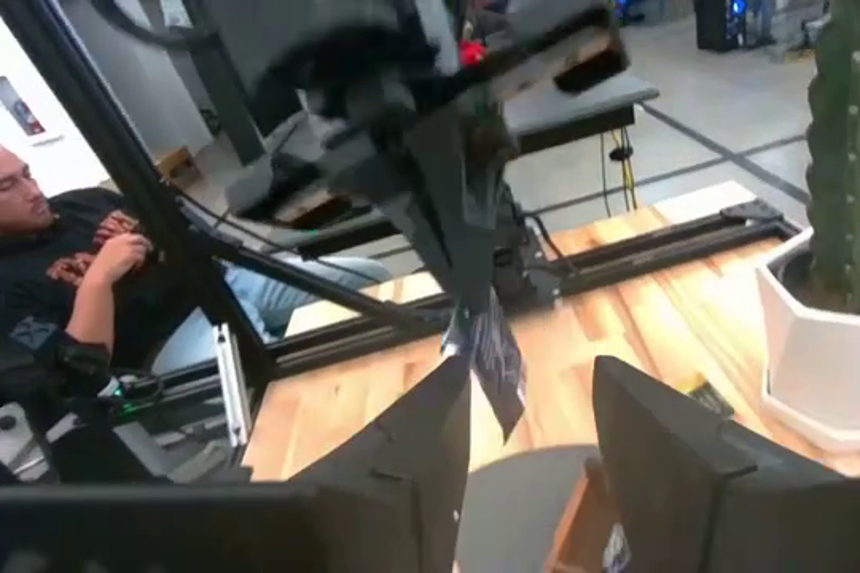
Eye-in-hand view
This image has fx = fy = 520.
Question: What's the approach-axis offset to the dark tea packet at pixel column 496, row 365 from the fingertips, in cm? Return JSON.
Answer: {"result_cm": 9.4}

